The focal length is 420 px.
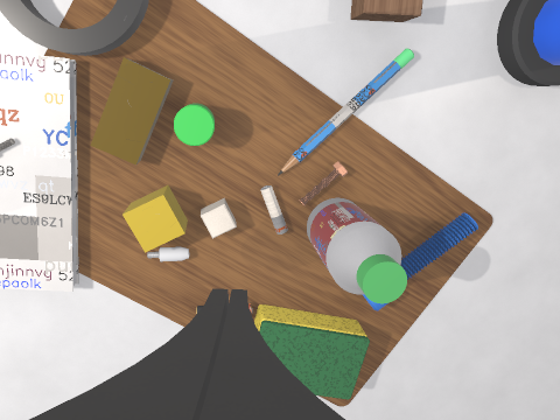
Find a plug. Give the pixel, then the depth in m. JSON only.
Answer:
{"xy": [170, 253], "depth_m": 0.365}

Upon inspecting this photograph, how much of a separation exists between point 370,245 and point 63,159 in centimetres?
24.4

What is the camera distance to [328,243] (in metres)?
0.321

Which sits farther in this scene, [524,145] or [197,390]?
[524,145]

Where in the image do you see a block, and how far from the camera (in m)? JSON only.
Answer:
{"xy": [218, 218], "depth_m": 0.352}

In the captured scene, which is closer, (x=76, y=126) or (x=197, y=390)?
(x=197, y=390)

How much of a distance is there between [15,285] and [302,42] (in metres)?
0.314

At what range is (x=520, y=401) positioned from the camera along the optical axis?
0.486 metres

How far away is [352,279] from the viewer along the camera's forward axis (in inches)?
11.67

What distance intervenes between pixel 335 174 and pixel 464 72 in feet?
0.466

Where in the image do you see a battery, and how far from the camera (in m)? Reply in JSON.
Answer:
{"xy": [274, 209], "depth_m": 0.369}

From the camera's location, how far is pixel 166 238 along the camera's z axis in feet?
1.103

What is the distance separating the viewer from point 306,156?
372 mm

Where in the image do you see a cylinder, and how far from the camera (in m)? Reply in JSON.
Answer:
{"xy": [194, 124], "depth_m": 0.312}

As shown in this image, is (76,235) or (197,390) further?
(76,235)

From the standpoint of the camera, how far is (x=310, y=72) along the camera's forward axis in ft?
1.165

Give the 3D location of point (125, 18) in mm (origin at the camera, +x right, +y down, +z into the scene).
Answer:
(-111, -138, 300)

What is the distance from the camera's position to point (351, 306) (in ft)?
1.375

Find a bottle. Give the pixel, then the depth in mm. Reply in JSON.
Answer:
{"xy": [357, 251], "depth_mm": 295}

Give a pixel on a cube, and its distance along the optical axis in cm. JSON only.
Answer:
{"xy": [155, 218], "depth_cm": 33.1}

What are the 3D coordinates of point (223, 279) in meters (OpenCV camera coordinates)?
(-0.053, 0.065, 0.392)

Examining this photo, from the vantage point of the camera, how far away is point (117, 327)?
0.392 m

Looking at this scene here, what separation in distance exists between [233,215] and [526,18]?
0.939 ft
